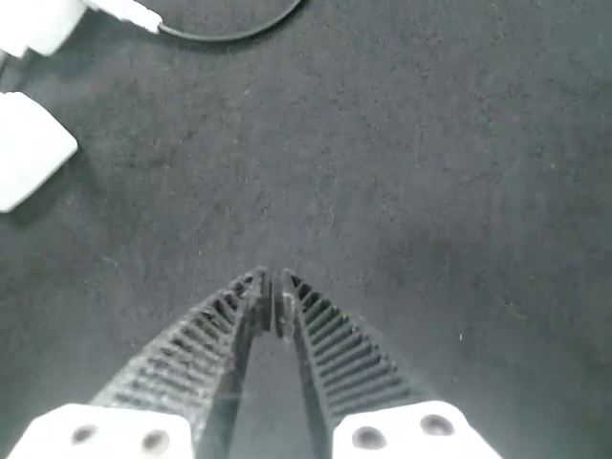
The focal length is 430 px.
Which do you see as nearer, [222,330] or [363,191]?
[222,330]

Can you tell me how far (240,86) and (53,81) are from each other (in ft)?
0.307

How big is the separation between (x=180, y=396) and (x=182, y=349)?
0.043 ft

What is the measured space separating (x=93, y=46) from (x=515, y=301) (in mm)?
237

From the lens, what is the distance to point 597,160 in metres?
0.204

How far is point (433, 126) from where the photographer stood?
8.22 inches

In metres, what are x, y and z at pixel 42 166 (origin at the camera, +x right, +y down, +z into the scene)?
(-0.119, -0.026, 0.201)

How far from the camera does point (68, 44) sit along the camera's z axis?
220 millimetres

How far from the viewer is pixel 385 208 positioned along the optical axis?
204 mm

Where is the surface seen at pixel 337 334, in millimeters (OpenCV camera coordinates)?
(8, 26, 100)

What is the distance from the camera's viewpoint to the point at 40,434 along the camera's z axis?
71 mm

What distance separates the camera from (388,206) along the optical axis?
8.03 inches

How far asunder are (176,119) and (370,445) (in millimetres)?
180

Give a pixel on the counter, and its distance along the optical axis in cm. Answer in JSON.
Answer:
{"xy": [430, 144], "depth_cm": 20.8}

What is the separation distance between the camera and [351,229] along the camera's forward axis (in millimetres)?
203

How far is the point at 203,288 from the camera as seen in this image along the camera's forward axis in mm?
201

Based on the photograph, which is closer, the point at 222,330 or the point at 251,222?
the point at 222,330
